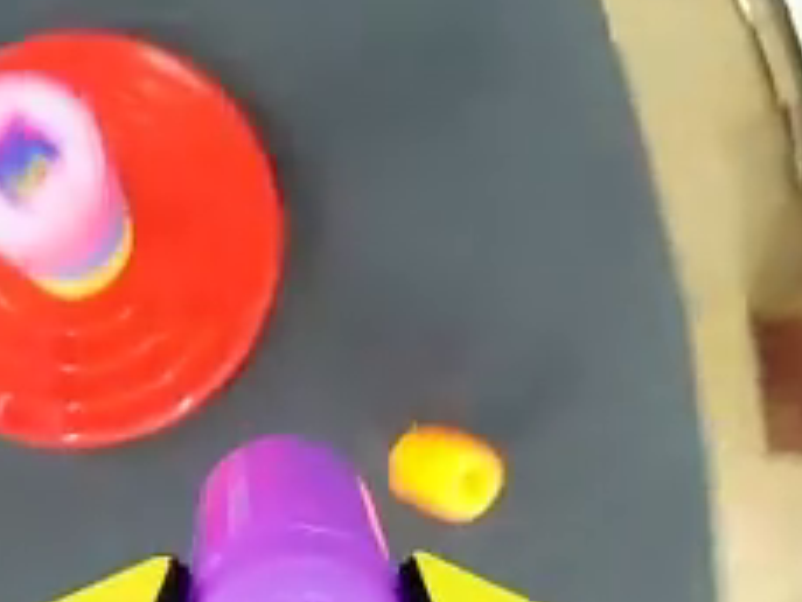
<question>How wide is the orange cylinder where the fingers would close on it in cm? Not visible? Then just say missing.</question>
<answer>3.9</answer>
<question>At which pixel can you see a purple cylinder, and how far away, in cm? Not visible? Then just say missing.</question>
<answer>(x=295, y=589), 9.3 centimetres</answer>
